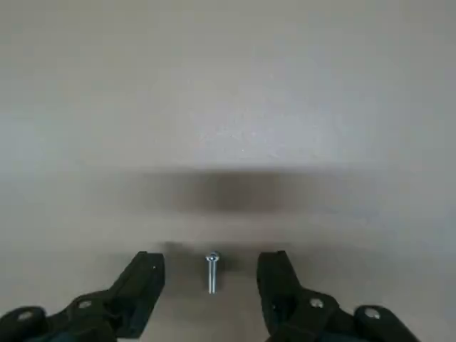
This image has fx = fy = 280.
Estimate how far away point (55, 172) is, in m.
0.195
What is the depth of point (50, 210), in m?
0.196
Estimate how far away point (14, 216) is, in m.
0.199
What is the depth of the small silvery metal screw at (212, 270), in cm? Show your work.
Real size ~ 3.0 cm
Endpoints: (212, 251), (212, 293)
Size in pixels = 293 - 251 = 42 px
Distance = focal length * real size / size in pixels = 280 * 3.0 / 42 = 20.0 cm
